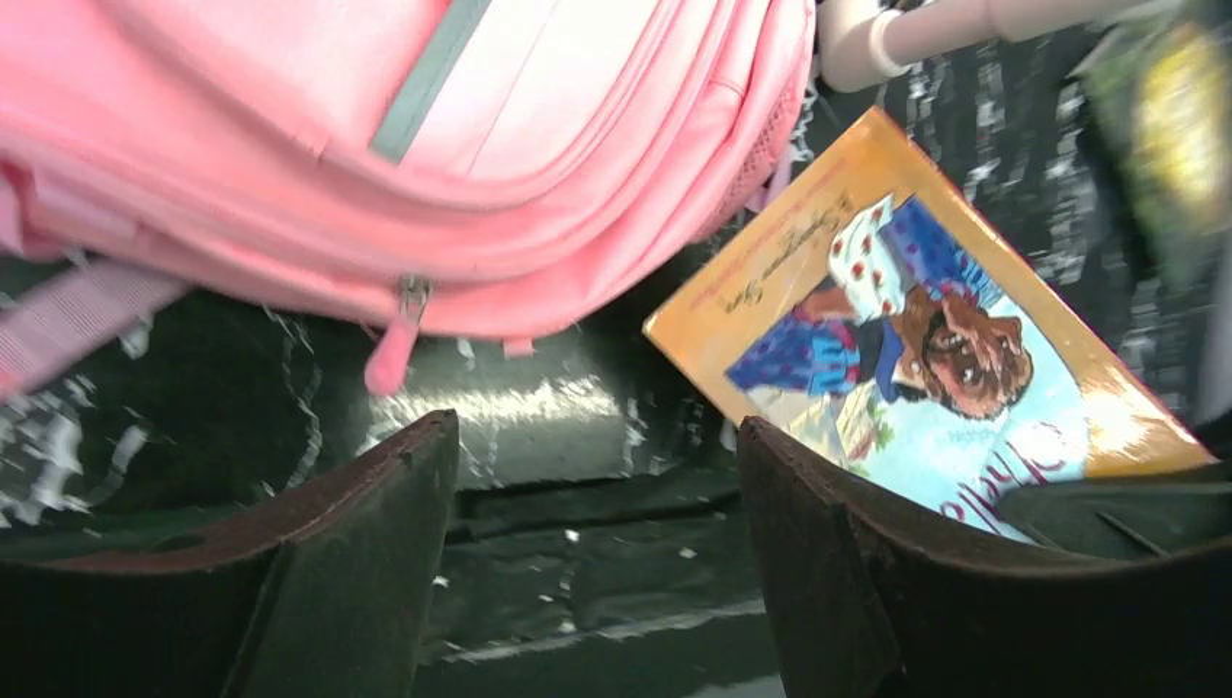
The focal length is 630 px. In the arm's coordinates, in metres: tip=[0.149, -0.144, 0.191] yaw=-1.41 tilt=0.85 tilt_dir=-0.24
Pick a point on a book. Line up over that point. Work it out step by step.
Book: at (866, 326)
Going straight down, the gripper lands at: (455, 354)
Gap right in the picture ≈ 0.147 m
Gap up in the picture ≈ 0.017 m
Picture right, in the arm's axes = (cos(yaw), sin(yaw)) = (cos(-1.41), sin(-1.41)) = (0.160, -0.987)
Picture up, in the arm's axes = (-sin(yaw), cos(yaw)) = (0.987, 0.160)
Move = gap right × picture right + gap up × picture up = 0.147 × (0.160, -0.987) + 0.017 × (0.987, 0.160) = (0.040, -0.142) m
Goal = tip + move = (0.149, -0.144) + (0.040, -0.142) = (0.189, -0.286) m
Distance to move = √(0.040² + (-0.142)²) = 0.148 m
Lined up before moving (within 0.02 m)? 0.148 ≥ 0.02, so no
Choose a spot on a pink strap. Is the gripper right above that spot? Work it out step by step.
Pink strap: at (74, 313)
Going straight down, the gripper lands at: (455, 354)
Gap right in the picture ≈ -0.152 m
Gap up in the picture ≈ 0.024 m
Picture right, in the arm's axes = (cos(yaw), sin(yaw)) = (cos(-1.41), sin(-1.41)) = (0.160, -0.987)
Picture up, in the arm's axes = (-sin(yaw), cos(yaw)) = (0.987, 0.160)
Move = gap right × picture right + gap up × picture up = -0.152 × (0.160, -0.987) + 0.024 × (0.987, 0.160) = (-0.001, 0.154) m
Goal = tip + move = (0.149, -0.144) + (-0.001, 0.154) = (0.148, 0.010) m
Distance to move = √((-0.001)² + 0.154²) = 0.154 m
Lined up (within 0.02 m)? 0.154 ≥ 0.02, so no
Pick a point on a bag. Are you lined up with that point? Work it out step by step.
Bag: at (404, 166)
Going straight down, the gripper lands at: (455, 354)
Gap right in the picture ≈ -0.036 m
Gap up in the picture ≈ 0.068 m
Picture right, in the arm's axes = (cos(yaw), sin(yaw)) = (cos(-1.41), sin(-1.41)) = (0.160, -0.987)
Picture up, in the arm's axes = (-sin(yaw), cos(yaw)) = (0.987, 0.160)
Move = gap right × picture right + gap up × picture up = -0.036 × (0.160, -0.987) + 0.068 × (0.987, 0.160) = (0.061, 0.046) m
Goal = tip + move = (0.149, -0.144) + (0.061, 0.046) = (0.210, -0.098) m
Distance to move = √(0.061² + 0.046²) = 0.076 m
Lined up (within 0.02 m)? 0.076 ≥ 0.02, so no
